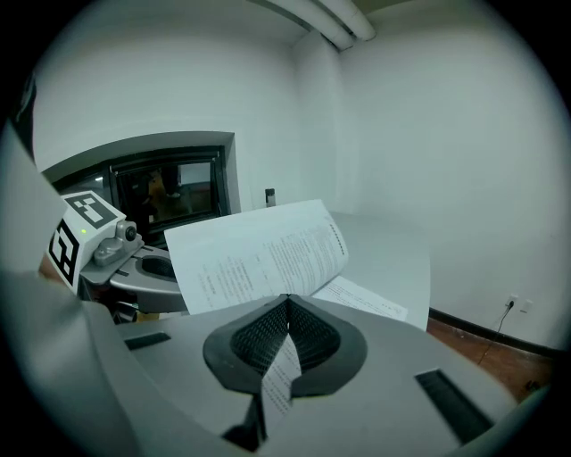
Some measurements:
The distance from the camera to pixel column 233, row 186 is 94.2 centimeters.
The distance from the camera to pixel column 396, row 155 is 71.9 centimeters.
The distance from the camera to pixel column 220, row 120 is 67.4 centimeters.
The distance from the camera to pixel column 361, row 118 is 80.3 centimeters.
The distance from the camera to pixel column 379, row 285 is 25.4 centimeters.
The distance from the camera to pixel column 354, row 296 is 22.9 centimeters.
